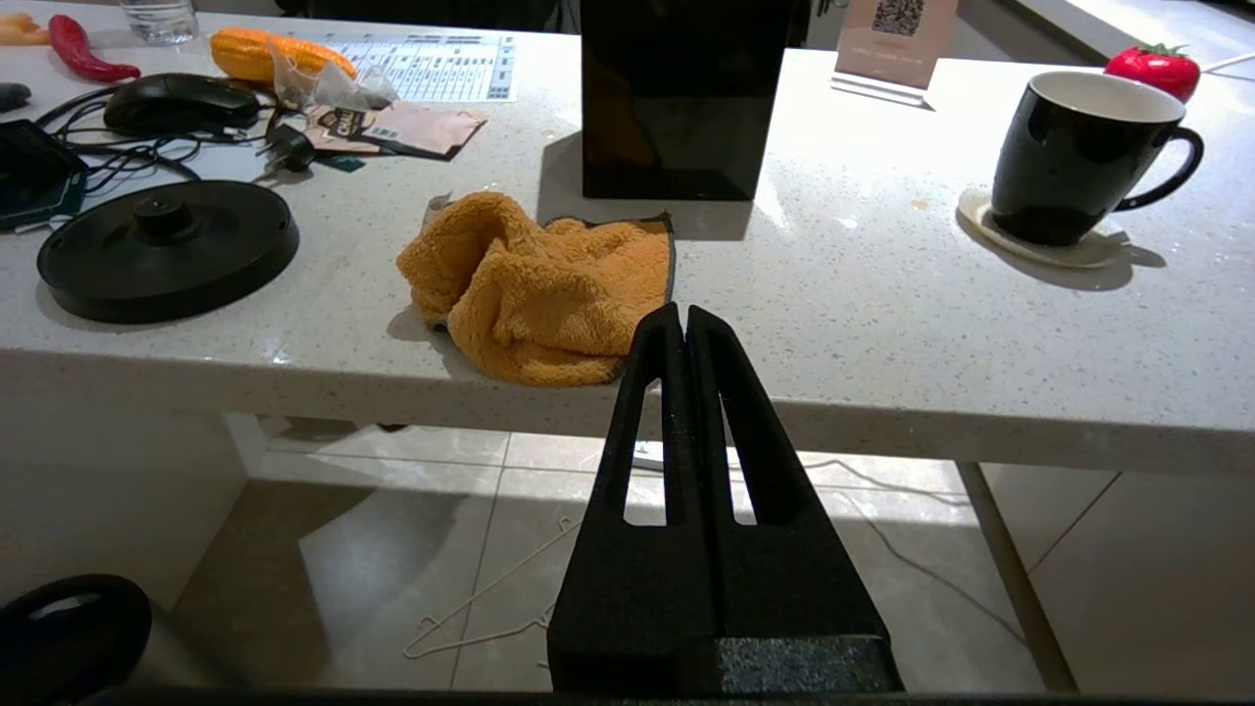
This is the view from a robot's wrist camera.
Set the gripper width for the cup at [1095, 124]: how wide is it?
11.9 centimeters

Could you tell me how far apart the orange cloth at [537, 292] and the cup at [1095, 124] really are?
36.3 centimeters

